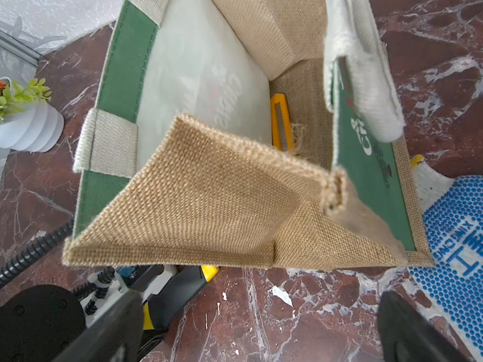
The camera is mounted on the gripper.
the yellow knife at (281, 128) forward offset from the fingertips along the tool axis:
27.4 cm
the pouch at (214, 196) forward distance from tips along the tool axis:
7.6 cm
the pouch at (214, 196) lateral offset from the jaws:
left by 2.8 cm
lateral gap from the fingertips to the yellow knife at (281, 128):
right by 2.8 cm
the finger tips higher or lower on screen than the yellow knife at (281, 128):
lower
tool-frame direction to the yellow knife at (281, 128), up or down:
down
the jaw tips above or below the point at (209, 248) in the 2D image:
below
